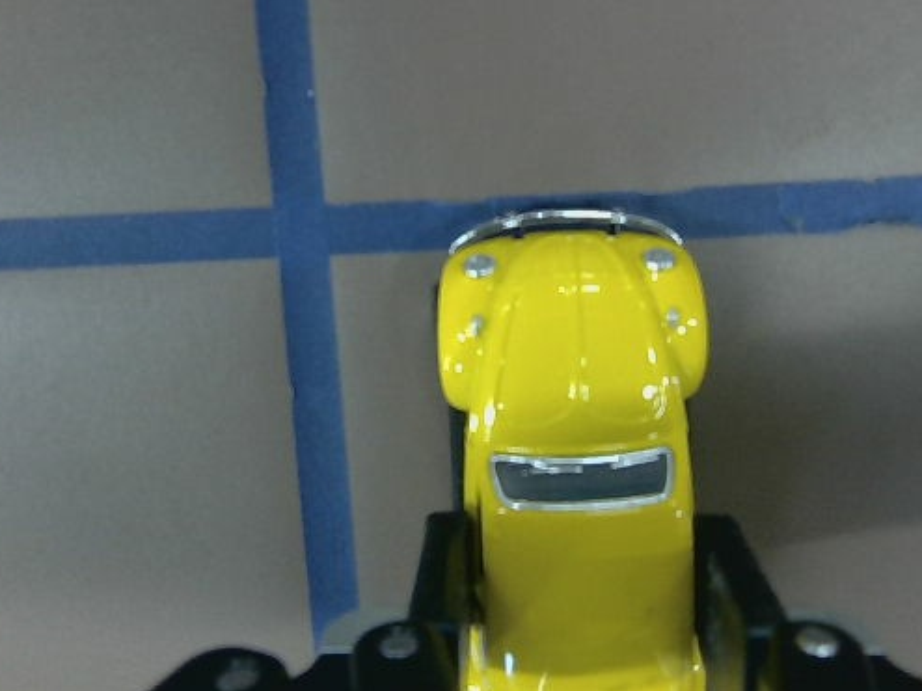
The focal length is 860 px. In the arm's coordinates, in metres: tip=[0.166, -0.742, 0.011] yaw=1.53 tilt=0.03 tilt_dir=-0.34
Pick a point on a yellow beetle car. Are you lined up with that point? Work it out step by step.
Yellow beetle car: pixel (572, 310)
Going straight down, the gripper lands at: (580, 565)
Gap right in the image ~ -0.002 m
Gap up in the image ~ 0.050 m
Image right, in the arm's axes = (cos(yaw), sin(yaw)) = (cos(1.53), sin(1.53)) = (0.041, 0.999)
Image up, in the arm's axes = (-sin(yaw), cos(yaw)) = (-0.999, 0.041)
Move = gap right * image right + gap up * image up = -0.002 * (0.041, 0.999) + 0.050 * (-0.999, 0.041) = (-0.050, 0.000) m
New position = tip + move = (0.166, -0.742) + (-0.050, 0.000) = (0.116, -0.742) m
Length of the move = sqrt((-0.050)**2 + 0.000**2) = 0.050 m
Lined up (within 0.02 m)? 0.050 >= 0.02, so no
